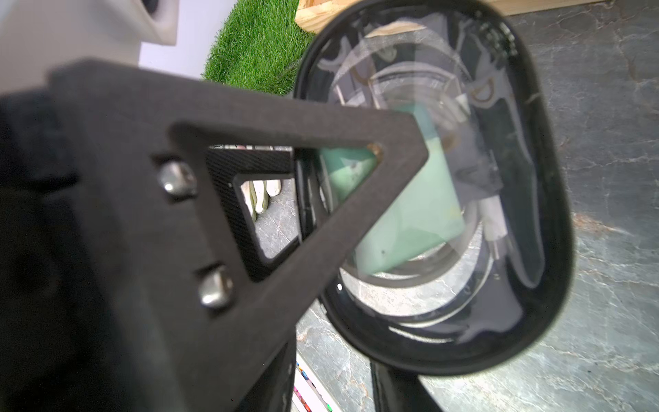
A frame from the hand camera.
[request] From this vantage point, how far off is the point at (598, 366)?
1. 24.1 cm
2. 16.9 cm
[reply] 2
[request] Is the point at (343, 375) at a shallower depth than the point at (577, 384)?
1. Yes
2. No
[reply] 2
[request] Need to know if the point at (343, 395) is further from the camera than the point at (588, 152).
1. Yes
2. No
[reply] 1
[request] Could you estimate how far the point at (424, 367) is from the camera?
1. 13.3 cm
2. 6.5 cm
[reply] 2
